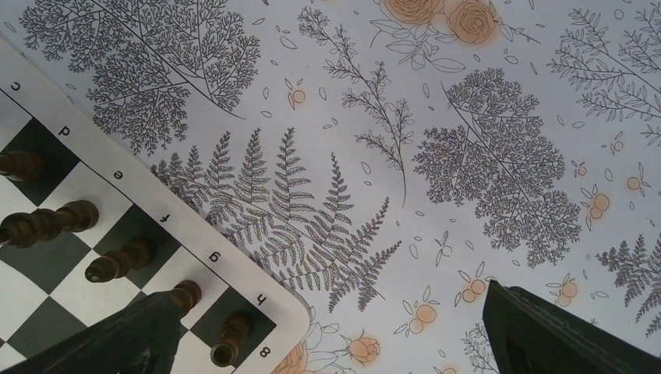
The depth of the spot at pixel x=424, y=40 is 0.201 m.
From where the picture was taken, the board at pixel x=257, y=288 is about 0.202 m away.
The spot at pixel x=420, y=311 is at a depth of 0.209 m.
Of the spot at pixel x=615, y=71 and the spot at pixel x=22, y=154, the more remote from the camera is the spot at pixel x=615, y=71.
Seen from the camera, the spot at pixel x=64, y=29 lies at a depth of 0.189 m.
The distance between the lens and the spot at pixel x=277, y=230 is 0.202 m.
The picture puts the spot at pixel x=143, y=44 at a depth of 0.192 m.
